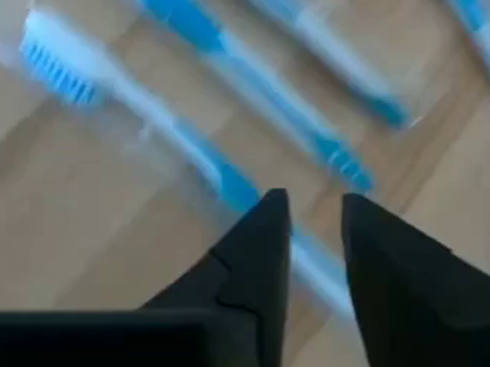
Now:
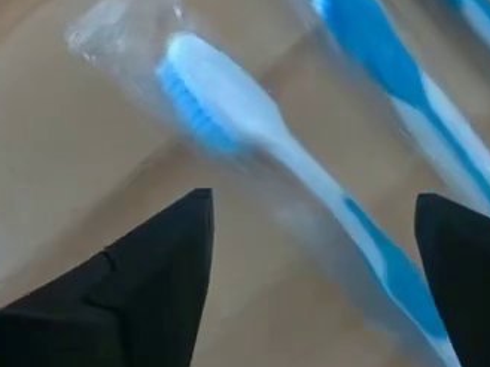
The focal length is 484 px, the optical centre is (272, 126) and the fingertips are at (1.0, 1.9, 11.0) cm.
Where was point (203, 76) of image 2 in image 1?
[55, 39]
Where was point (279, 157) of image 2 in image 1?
[124, 94]
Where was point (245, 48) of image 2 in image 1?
[89, 24]
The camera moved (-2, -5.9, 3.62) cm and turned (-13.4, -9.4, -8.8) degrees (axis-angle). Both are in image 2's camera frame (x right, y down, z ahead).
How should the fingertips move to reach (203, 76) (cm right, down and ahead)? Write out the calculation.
In image 1: (55, 39)
Lens distortion: small
With the camera's turn undone = (55, 39) rotated by (13.4, 9.4, 8.8) degrees = (156, -104)
Disparity in y = -104 − 76 = -180 px
Pixels from centre = -104 − 126 = -230 px
Depth = (focal length × move down − pixels from centre × move ahead) ÷ disparity = (484 × (-5.9) − (-230) × 3.62) ÷ (-180) = (-2855.6 − (-832.6)) ÷ (-180) = -2023 ÷ (-180) = 11.2 cm
Right of the camera = (x − centre x) × depth ÷ focal length = (203 − 272) × 11.2 ÷ 484 = -1.6 cm
Down from the camera = (y − centre y) × depth ÷ focal length = (76 − 126) × 11.2 ÷ 484 = -1.2 cm
From the fingertips = (right, down, depth) − fingertips = (-1.6, -1.2, 11.2) − (1.0, 1.9, 11.0) = (-2.6, -3.1, 0.2) cm
Between the fingers? no
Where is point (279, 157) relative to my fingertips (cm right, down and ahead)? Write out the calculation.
In image 1: (124, 94)
Lens distortion: small
With the camera's turn undone = (124, 94) rotated by (13.4, 9.4, 8.8) degrees = (218, -37)
Disparity in y = -37 − 157 = -194 px
Pixels from centre = -37 − 126 = -163 px
Depth = (focal length × move down − pixels from centre × move ahead) ÷ disparity = (484 × (-5.9) − (-163) × 3.62) ÷ (-194) = (-2855.6 − (-590.06)) ÷ (-194) = -2265.54 ÷ (-194) = 11.7 cm
Right of the camera = (x − centre x) × depth ÷ focal length = (279 − 272) × 11.7 ÷ 484 = 0.2 cm
Down from the camera = (y − centre y) × depth ÷ focal length = (157 − 126) × 11.7 ÷ 484 = 0.7 cm
From the fingertips = (right, down, depth) − fingertips = (0.2, 0.7, 11.7) − (1.0, 1.9, 11.0) = (-0.8, -1.2, 0.7) cm
Between the fingers? maybe
